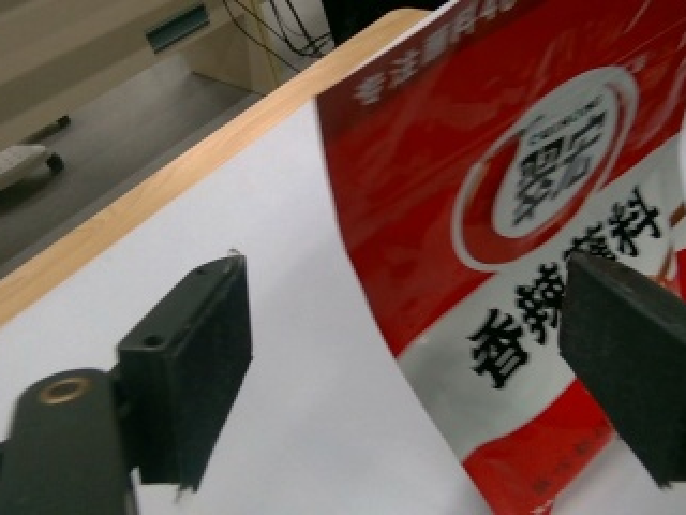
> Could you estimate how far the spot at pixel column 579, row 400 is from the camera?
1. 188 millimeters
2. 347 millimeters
1
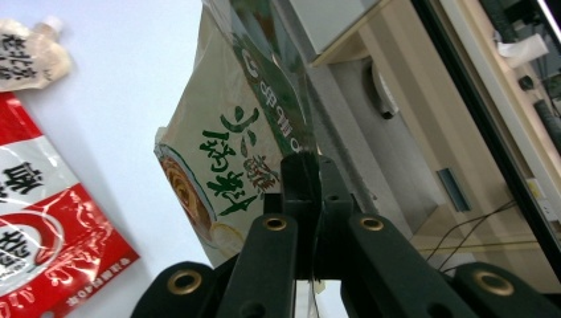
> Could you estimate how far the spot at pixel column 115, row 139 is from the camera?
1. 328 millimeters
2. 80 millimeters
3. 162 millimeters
1
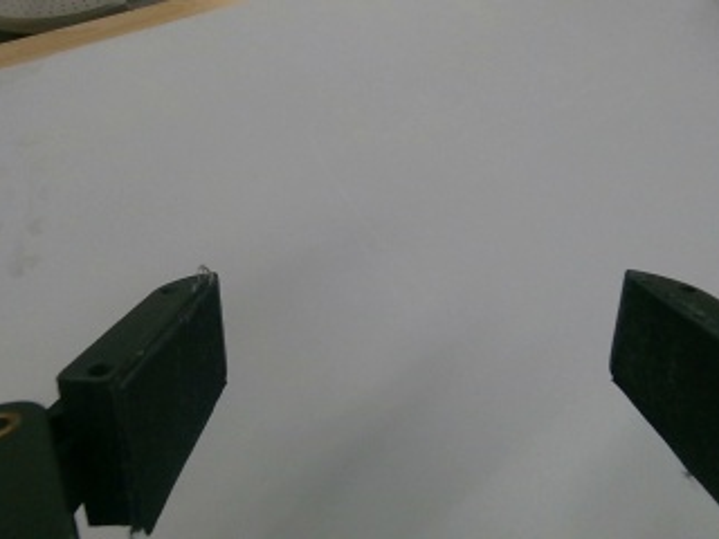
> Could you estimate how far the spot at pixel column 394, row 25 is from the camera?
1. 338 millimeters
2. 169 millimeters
1
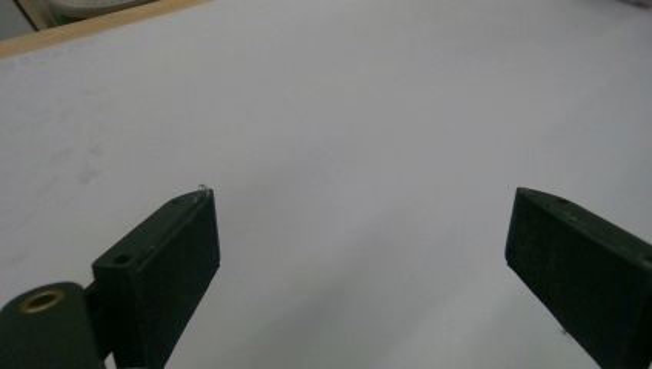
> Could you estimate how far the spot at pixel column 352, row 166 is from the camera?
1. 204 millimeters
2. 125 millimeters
1
